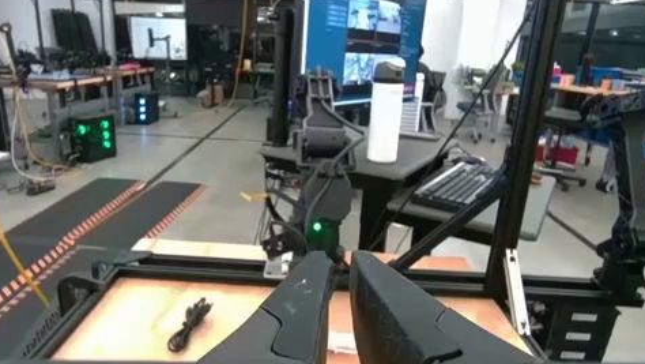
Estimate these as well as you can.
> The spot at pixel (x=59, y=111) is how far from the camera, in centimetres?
about 400.3 cm
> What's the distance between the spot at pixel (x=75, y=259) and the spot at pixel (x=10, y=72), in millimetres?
about 2176 mm
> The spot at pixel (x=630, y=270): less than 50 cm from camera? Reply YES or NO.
NO
